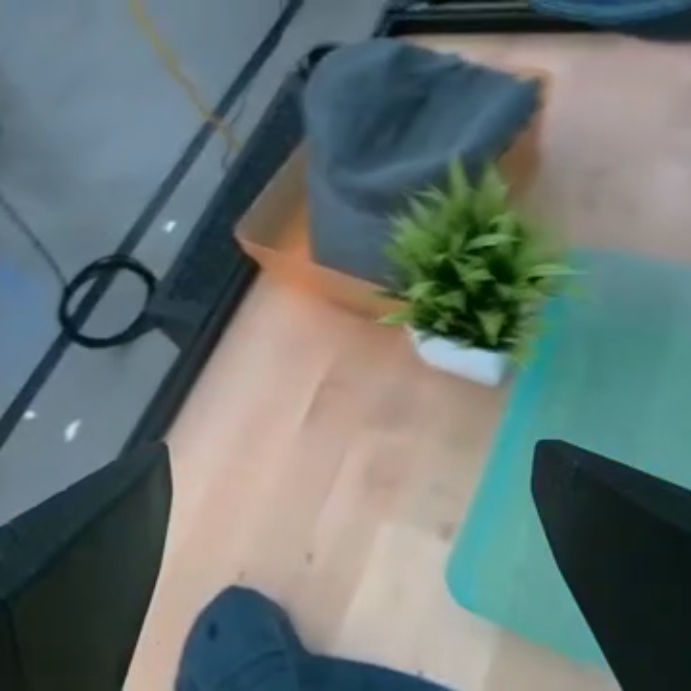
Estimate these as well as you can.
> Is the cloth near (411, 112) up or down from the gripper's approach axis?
You'd move up.
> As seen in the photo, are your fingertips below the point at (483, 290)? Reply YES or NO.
YES.
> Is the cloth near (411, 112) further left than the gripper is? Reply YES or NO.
NO.
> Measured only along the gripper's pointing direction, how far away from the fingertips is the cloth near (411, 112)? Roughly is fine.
Looks like 0.43 m.
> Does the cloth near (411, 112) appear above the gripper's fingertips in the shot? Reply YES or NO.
YES.
